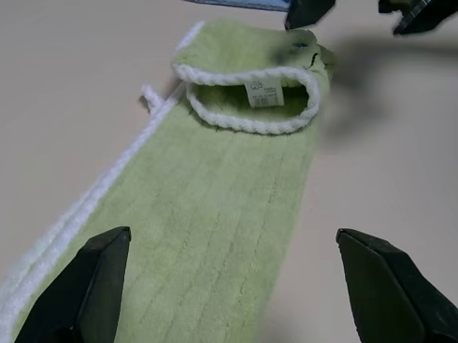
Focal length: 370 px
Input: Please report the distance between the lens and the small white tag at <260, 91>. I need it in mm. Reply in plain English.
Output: From the lens, the small white tag at <260, 91> is about 279 mm away.
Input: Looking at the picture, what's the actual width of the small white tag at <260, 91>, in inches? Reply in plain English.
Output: In reality, the small white tag at <260, 91> is 1.0 in wide.
